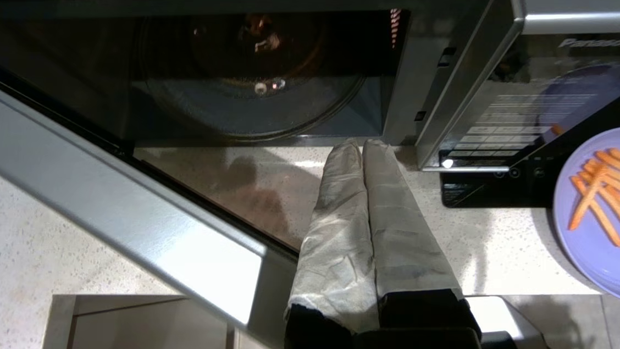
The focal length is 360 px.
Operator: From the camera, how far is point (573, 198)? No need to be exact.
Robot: Estimated at 42 centimetres.
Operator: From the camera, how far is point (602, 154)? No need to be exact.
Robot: Estimated at 42 centimetres.
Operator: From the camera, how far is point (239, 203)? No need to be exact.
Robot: Estimated at 46 centimetres.
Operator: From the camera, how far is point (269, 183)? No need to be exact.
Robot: Estimated at 46 centimetres.
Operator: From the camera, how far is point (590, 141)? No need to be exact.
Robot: Estimated at 41 centimetres.
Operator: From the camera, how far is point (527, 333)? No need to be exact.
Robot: Estimated at 91 centimetres.
